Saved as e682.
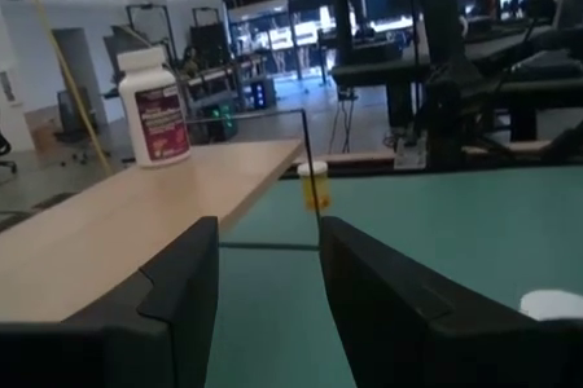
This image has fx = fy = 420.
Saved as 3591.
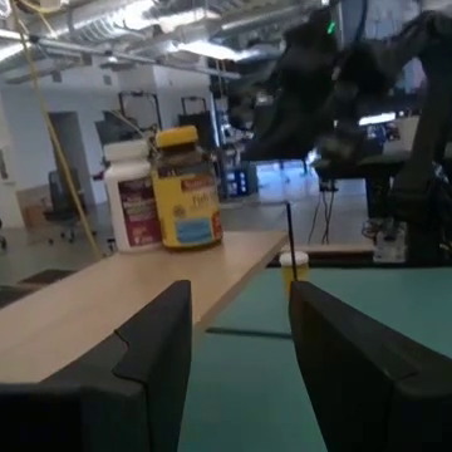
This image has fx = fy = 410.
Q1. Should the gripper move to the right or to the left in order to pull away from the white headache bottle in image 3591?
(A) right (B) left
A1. A

